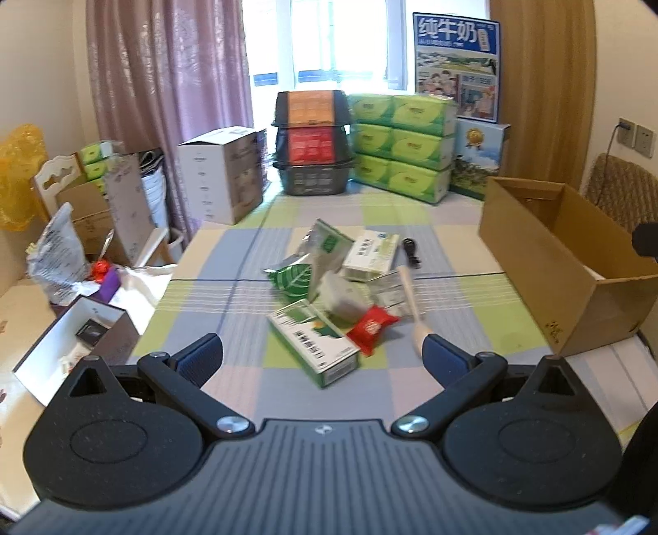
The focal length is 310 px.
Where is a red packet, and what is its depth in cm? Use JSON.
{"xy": [372, 328], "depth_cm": 36.3}
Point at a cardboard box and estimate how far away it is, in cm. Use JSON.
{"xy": [576, 284], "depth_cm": 28.3}
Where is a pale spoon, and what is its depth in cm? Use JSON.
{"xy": [415, 305], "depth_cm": 40.2}
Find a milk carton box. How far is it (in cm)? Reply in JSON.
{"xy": [457, 68], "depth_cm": 60.2}
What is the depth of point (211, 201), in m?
0.63
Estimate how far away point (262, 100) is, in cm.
162.4
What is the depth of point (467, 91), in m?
0.63
